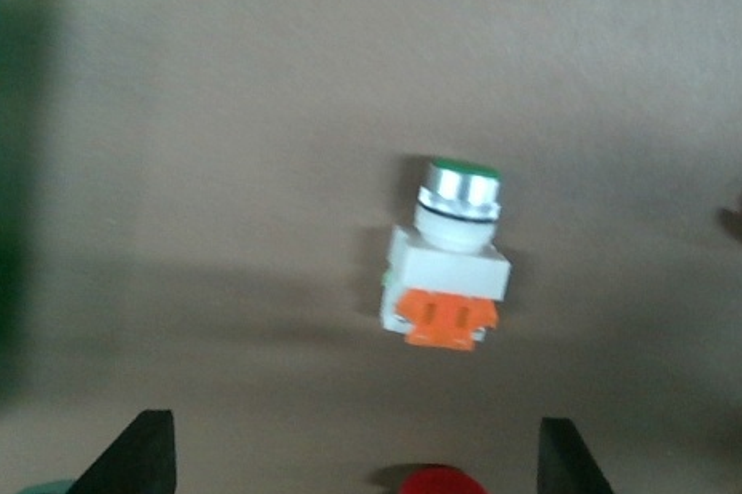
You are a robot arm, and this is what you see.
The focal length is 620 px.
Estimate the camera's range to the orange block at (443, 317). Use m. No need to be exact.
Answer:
Approximately 0.21 m.
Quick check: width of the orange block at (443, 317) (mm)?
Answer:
Approximately 19 mm.
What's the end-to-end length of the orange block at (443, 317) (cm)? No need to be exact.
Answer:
Approximately 3 cm.
